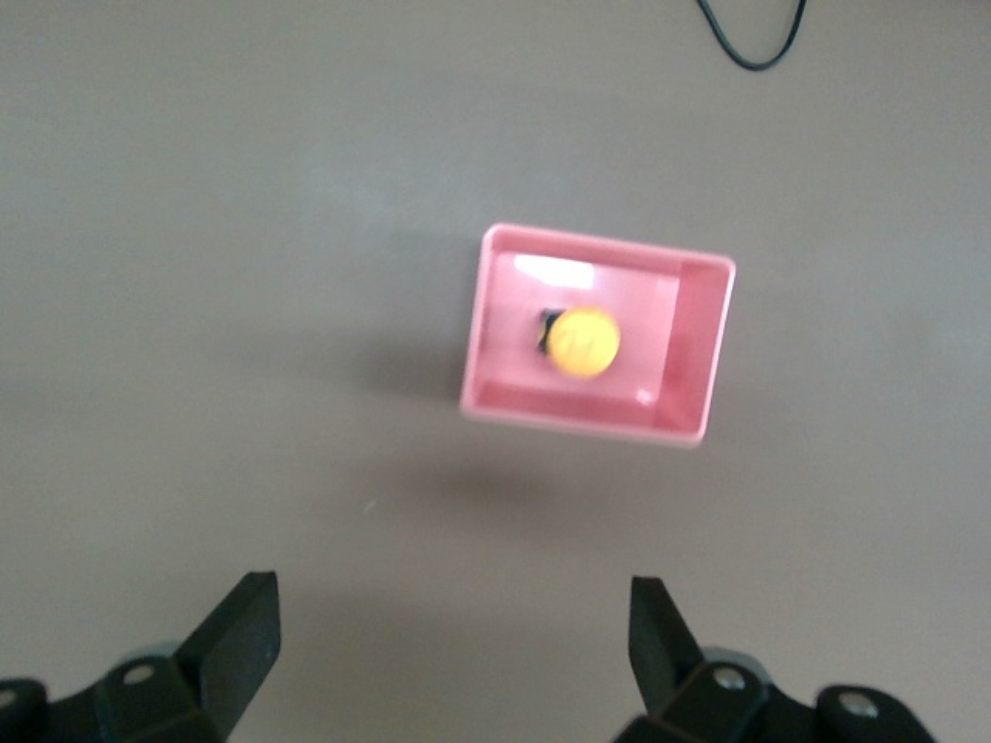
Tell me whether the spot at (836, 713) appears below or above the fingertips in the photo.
Below.
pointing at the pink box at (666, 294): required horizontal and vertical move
Right 12.9 centimetres, then up 8.5 centimetres.
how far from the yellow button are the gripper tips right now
19.1 centimetres.
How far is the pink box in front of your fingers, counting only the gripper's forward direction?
26.2 centimetres.
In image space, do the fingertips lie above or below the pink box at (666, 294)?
Below.
